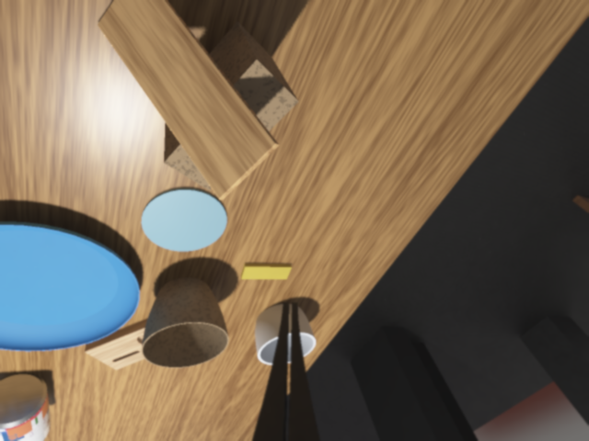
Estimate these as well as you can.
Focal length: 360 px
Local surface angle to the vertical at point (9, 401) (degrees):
0 deg
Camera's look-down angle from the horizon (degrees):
46 deg
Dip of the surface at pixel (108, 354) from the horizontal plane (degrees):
0 deg
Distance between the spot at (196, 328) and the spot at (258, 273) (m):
0.115 m
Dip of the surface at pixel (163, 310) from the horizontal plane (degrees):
81 deg
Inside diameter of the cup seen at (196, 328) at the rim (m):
0.097 m
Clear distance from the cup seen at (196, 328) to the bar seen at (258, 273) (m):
0.041 m
